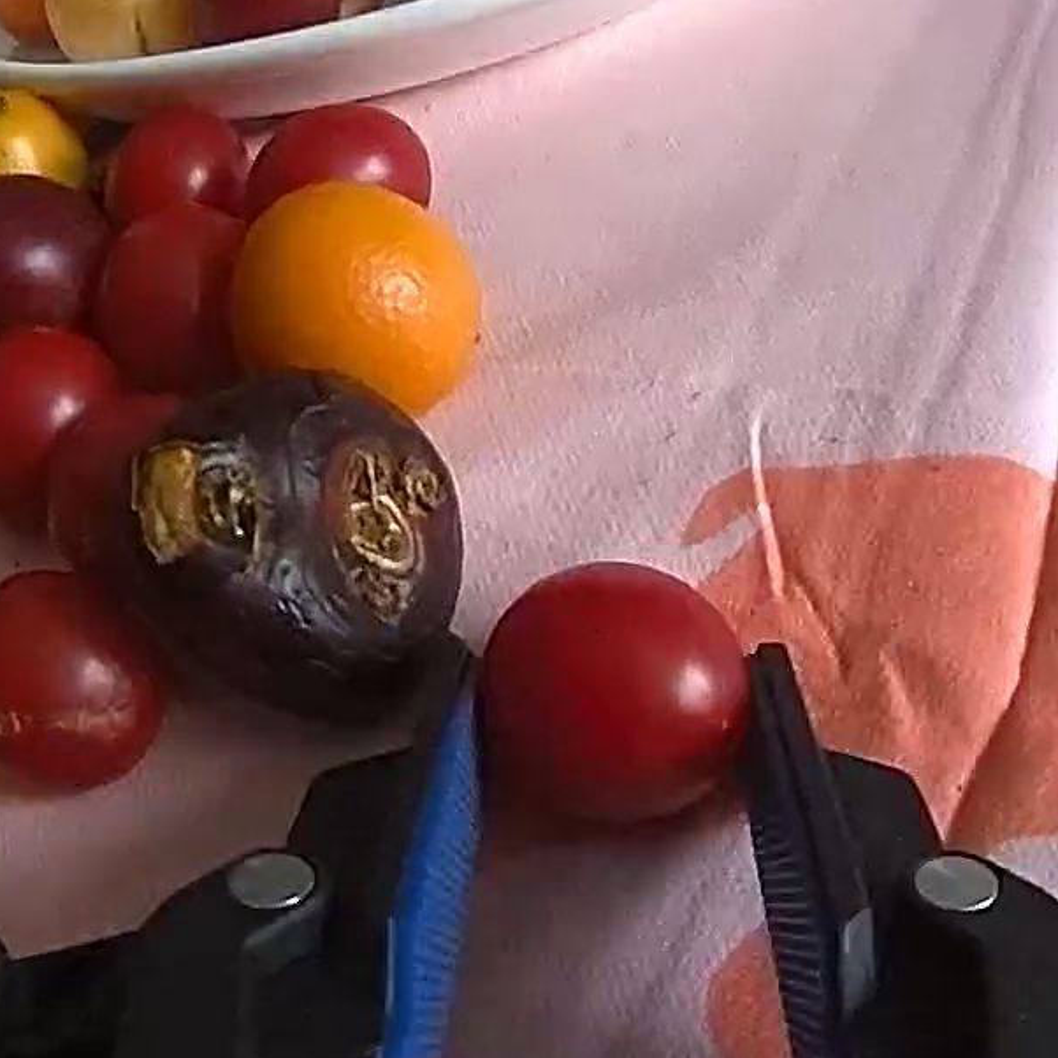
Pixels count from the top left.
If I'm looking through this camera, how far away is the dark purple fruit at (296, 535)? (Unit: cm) 11.6 cm
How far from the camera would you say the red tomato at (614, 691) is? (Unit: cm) 10.6 cm
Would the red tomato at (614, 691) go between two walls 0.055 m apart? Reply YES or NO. YES
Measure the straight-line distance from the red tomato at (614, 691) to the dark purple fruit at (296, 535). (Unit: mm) 40 mm
